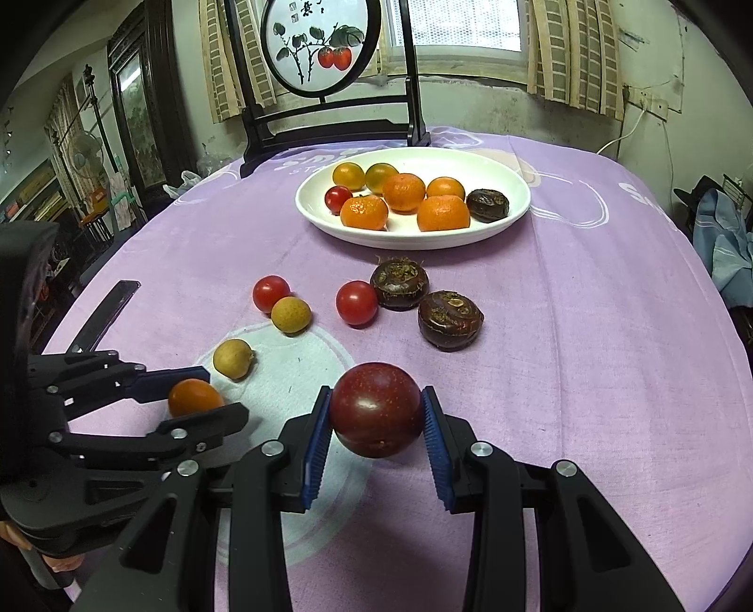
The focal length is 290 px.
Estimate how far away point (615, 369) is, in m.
0.145
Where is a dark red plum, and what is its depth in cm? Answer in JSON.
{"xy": [375, 414], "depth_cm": 9.6}
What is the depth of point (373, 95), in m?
0.865
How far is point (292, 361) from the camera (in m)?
0.187
